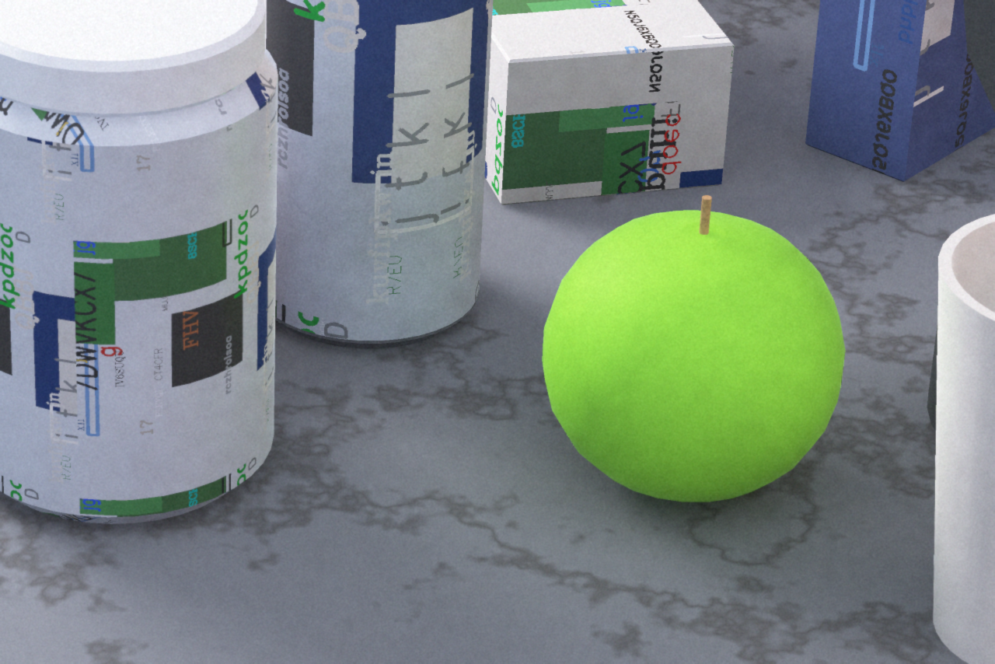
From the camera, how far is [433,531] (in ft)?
2.677

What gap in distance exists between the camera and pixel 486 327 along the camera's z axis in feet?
2.985

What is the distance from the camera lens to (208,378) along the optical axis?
79.5cm

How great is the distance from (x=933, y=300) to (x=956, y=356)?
202 mm

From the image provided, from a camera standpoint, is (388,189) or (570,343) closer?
(570,343)

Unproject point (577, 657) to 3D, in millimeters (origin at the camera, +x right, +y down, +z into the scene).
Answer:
(20, 80, 770)

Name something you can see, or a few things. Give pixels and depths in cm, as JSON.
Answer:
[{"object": "box", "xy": [605, 98], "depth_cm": 96.7}]

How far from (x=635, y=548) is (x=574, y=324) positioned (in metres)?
0.061

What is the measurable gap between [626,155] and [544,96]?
0.118ft

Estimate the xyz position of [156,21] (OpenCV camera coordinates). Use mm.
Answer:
(-83, -76, 767)

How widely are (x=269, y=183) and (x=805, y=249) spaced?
0.746ft

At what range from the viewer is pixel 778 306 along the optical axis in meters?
0.797

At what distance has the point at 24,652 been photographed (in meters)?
0.762

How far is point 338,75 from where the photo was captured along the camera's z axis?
0.850 m

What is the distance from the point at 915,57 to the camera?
982 millimetres

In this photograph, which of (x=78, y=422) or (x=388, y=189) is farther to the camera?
(x=388, y=189)

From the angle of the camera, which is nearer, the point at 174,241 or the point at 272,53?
the point at 174,241

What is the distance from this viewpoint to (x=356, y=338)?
89.0 centimetres
